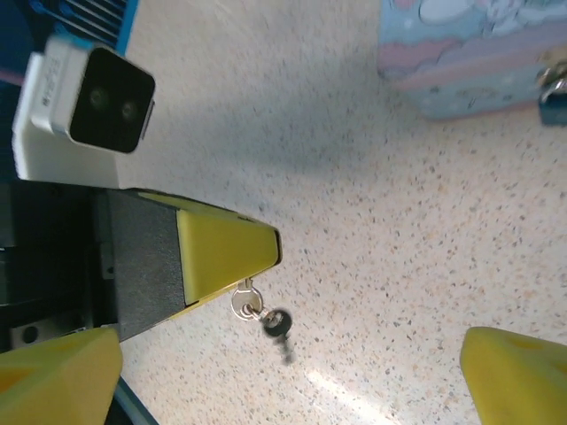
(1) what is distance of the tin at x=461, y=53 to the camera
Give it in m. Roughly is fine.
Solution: 0.17 meters
